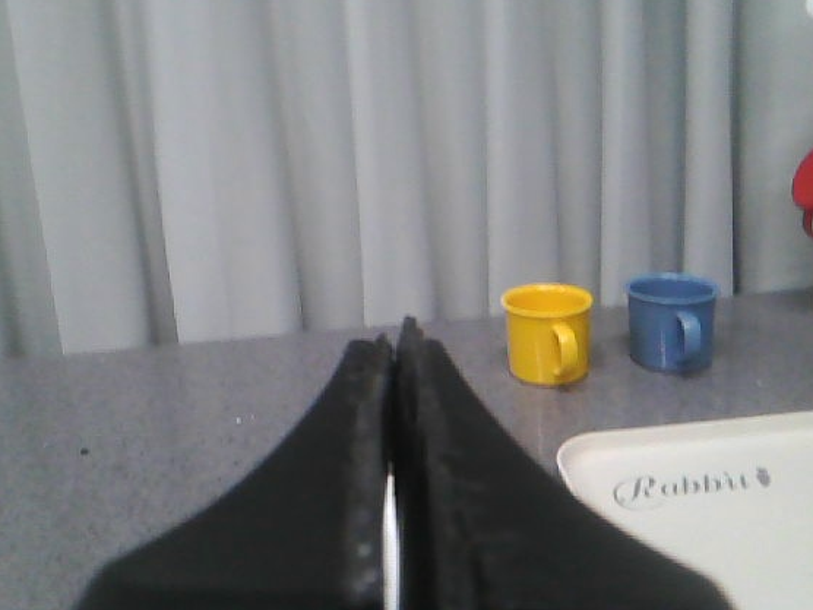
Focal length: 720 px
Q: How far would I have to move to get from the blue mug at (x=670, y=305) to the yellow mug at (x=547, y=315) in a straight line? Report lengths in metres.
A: 0.103 metres
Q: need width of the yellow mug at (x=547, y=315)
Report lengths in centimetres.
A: 6.7 centimetres
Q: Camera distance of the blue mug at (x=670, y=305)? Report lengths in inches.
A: 23.2 inches
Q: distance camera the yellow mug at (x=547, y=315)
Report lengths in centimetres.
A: 57.9 centimetres
